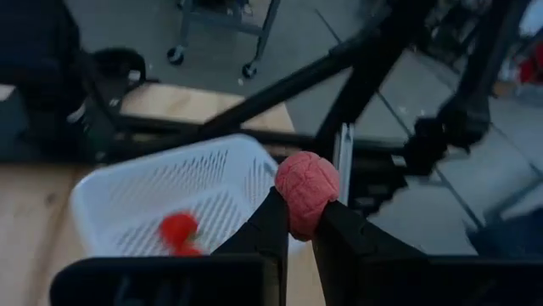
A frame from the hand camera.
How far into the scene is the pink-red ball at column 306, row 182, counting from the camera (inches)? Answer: The depth is 3.5 inches.
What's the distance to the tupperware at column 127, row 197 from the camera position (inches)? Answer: 11.1 inches, roughly.
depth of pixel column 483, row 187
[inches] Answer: Looks like 81.7 inches.
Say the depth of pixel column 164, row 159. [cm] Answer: The camera is 29.4 centimeters from pixel column 164, row 159.
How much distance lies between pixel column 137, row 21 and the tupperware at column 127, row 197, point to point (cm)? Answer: Best guess: 204.6 centimeters.
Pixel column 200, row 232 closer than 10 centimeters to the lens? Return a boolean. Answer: false
